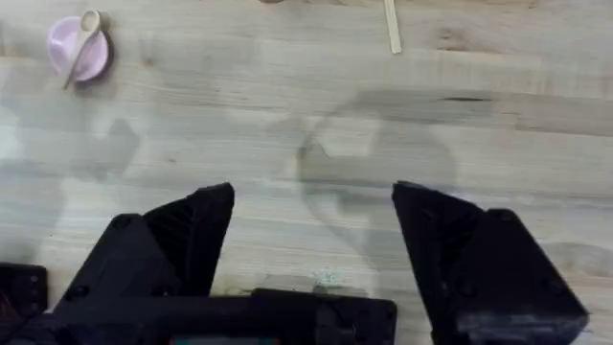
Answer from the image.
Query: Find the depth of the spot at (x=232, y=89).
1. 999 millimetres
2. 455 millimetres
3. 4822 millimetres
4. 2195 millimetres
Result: 2. 455 millimetres
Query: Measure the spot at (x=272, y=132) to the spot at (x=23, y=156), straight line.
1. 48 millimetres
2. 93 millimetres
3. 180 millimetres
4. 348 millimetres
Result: 4. 348 millimetres
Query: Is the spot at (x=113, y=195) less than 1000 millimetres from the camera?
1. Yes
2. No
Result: 1. Yes
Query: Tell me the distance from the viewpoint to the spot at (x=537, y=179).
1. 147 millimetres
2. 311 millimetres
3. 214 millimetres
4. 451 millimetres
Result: 4. 451 millimetres
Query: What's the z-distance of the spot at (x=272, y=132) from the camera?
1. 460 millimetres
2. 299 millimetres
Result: 1. 460 millimetres
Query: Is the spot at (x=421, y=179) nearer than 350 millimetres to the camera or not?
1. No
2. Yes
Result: 1. No
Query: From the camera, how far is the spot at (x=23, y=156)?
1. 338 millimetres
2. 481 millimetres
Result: 2. 481 millimetres
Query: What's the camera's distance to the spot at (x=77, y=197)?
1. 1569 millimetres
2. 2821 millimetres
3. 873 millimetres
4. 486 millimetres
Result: 4. 486 millimetres
